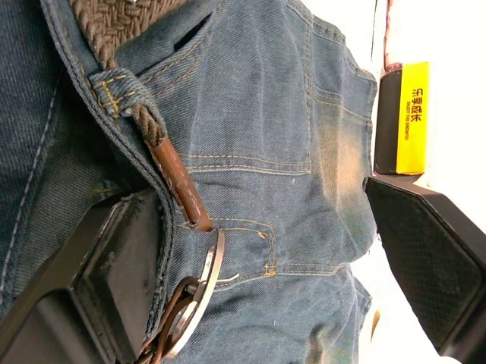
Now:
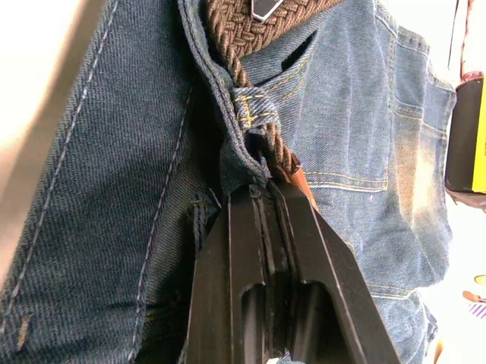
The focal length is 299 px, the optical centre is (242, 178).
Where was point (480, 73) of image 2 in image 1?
[400, 65]
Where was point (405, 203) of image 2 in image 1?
[330, 185]
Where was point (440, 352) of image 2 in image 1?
[378, 320]
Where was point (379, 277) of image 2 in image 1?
[303, 256]
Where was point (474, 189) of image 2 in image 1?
[398, 171]
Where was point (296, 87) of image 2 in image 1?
[191, 69]
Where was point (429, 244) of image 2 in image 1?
[354, 222]
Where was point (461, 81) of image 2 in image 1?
[385, 72]
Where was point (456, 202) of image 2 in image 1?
hidden
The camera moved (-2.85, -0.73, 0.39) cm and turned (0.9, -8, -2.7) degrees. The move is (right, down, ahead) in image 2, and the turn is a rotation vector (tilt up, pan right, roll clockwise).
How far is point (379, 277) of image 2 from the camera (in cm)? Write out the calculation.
In image 1: (303, 256)
Lens distortion: small
Corrected for the turn = (303, 256) rotated by (-0.9, 8, 2.7) degrees = (344, 268)
Shift in x = 344 − 379 = -35 px
Pixels from centre = 344 − 242 = 102 px
Depth = (focal length × move right − pixels from centre × move ahead) ÷ shift = (299 × (-2.85) − 102 × 0.39) ÷ (-35) = (-852.15 − 39.78) ÷ (-35) = -891.93 ÷ (-35) = 25.5 cm
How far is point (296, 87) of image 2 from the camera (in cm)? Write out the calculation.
In image 1: (191, 69)
Lens distortion: small
Corrected for the turn = (191, 69) rotated by (-0.9, 8, 2.7) degrees = (238, 74)
Shift in x = 238 − 296 = -58 px
Pixels from centre = 238 − 242 = -4 px
Depth = (focal length × move right − pixels from centre × move ahead) ÷ shift = (299 × (-2.85) − (-4) × 0.39) ÷ (-58) = (-852.15 − (-1.56)) ÷ (-58) = -850.59 ÷ (-58) = 14.7 cm
